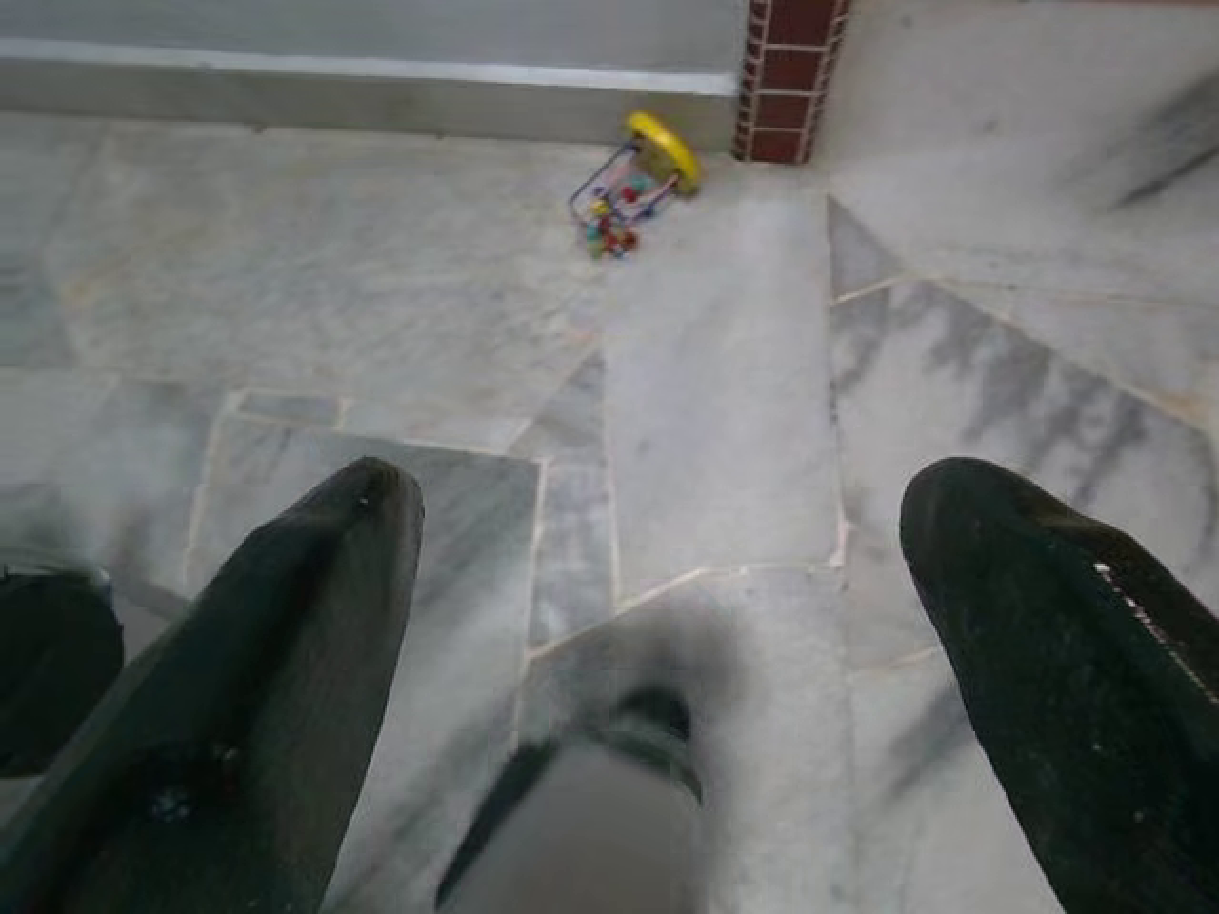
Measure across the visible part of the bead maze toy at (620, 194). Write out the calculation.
Real size ≈ 13.0 cm
Edge pixels: (583, 232), (679, 137)
Size in pixels = √((679 − 583)² + (232 − 137)²) = 135 px
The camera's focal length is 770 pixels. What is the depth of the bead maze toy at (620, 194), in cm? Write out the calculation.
Distance from the camera = focal length × real size ÷ size in pixels = 770 × 13.0 ÷ 135 = 74.1 cm
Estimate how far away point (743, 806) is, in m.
0.61
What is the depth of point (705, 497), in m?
0.68
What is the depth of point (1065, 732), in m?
0.07
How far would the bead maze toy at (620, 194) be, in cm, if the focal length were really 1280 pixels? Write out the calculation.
Distance from the camera = focal length × real size ÷ size in pixels = 1280 × 13.0 ÷ 135 = 123.3 cm
